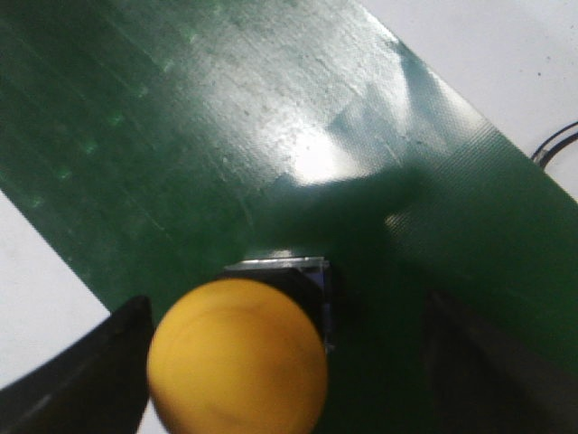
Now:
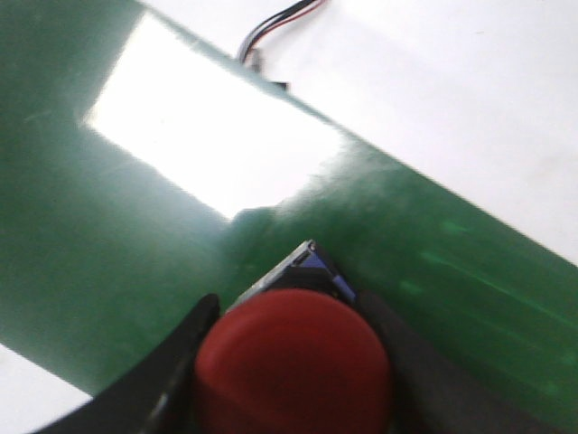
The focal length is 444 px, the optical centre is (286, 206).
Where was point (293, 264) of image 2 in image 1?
moved
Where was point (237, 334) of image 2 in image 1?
moved
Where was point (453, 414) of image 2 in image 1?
on the gripper
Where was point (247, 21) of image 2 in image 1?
[547, 109]
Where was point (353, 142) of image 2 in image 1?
out of view
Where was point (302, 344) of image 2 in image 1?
moved
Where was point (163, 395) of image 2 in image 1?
on the gripper
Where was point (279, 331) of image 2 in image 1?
moved
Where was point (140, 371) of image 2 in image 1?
on the gripper
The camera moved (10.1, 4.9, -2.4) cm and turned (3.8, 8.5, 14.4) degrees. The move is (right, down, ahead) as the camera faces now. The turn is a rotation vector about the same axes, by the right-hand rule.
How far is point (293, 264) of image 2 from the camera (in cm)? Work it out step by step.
Match in image 1: it moved, so can't triangulate
Estimated depth ≈ 13.4 cm
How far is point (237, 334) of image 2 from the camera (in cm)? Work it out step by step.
Match in image 1: it moved, so can't triangulate
Estimated depth ≈ 7.7 cm
